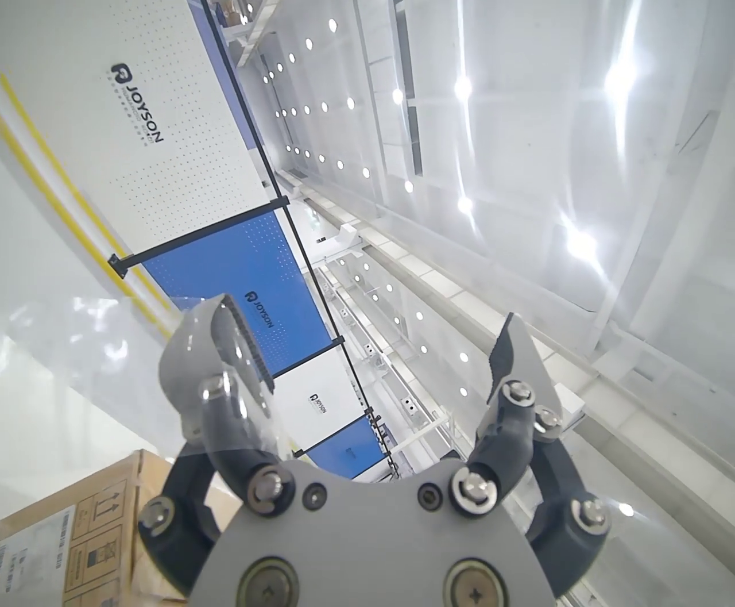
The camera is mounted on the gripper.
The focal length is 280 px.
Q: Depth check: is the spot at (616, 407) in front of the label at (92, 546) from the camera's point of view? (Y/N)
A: N
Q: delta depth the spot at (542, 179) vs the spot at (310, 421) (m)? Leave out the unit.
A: 1.80
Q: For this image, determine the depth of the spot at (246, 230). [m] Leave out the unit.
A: 1.93
